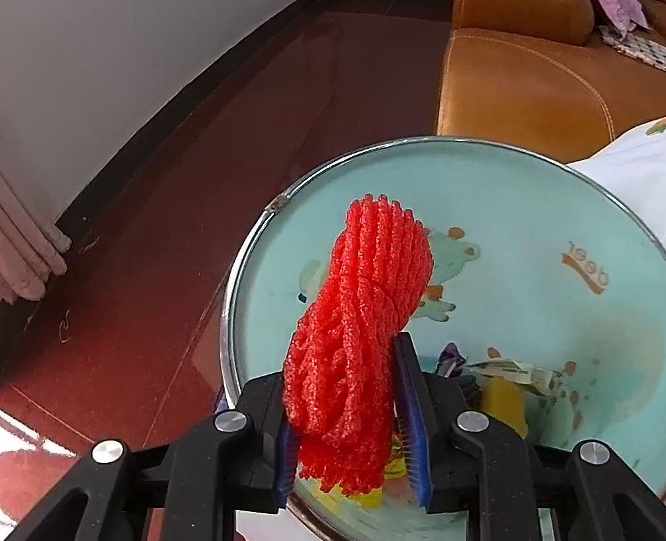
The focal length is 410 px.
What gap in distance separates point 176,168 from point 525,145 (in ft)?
3.28

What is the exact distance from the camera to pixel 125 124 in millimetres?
1085

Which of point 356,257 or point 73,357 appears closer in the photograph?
point 356,257

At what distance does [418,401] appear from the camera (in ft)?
0.28

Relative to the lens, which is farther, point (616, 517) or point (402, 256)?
point (402, 256)

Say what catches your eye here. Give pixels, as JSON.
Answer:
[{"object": "red foam net", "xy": [358, 333]}]

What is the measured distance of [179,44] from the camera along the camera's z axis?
3.931ft

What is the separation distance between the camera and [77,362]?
78.1 centimetres

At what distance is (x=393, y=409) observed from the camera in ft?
0.30

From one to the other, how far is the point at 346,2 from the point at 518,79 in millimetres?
1906

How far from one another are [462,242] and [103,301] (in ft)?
2.94

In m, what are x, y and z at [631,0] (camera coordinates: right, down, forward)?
(1.271, -1.132, 1.091)

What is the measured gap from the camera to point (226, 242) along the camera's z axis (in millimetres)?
998

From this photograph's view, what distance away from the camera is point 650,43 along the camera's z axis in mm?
960

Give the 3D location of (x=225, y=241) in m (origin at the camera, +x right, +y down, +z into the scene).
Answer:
(-0.271, -0.070, 1.001)

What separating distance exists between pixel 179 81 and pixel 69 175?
570 millimetres

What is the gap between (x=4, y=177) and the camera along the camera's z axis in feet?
1.95

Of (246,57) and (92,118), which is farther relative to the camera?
(246,57)
